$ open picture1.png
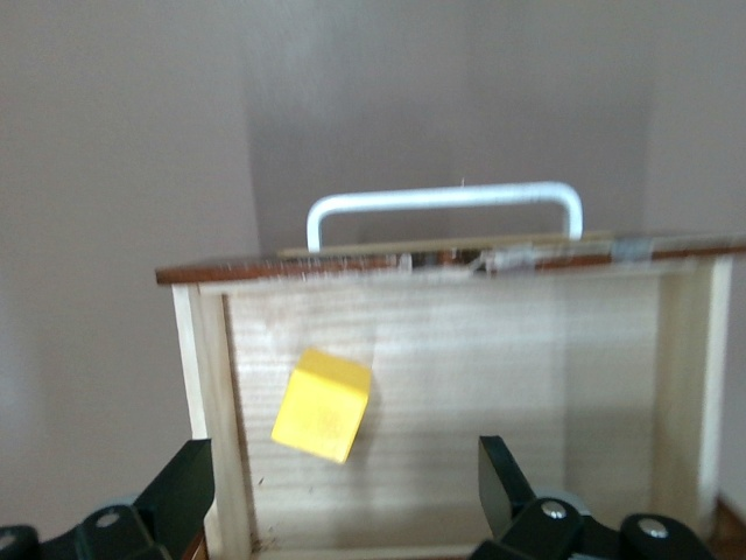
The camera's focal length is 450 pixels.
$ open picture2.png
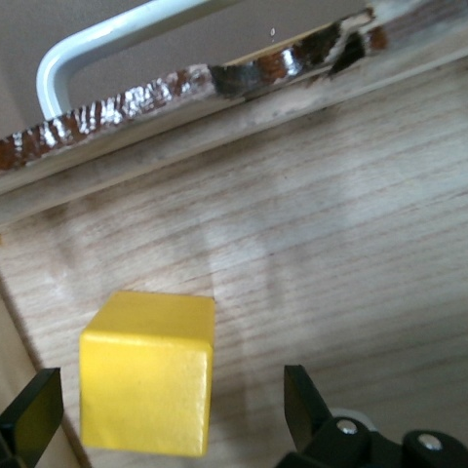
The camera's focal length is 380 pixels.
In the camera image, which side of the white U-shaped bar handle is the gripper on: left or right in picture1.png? Left.
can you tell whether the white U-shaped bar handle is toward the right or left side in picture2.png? Left.
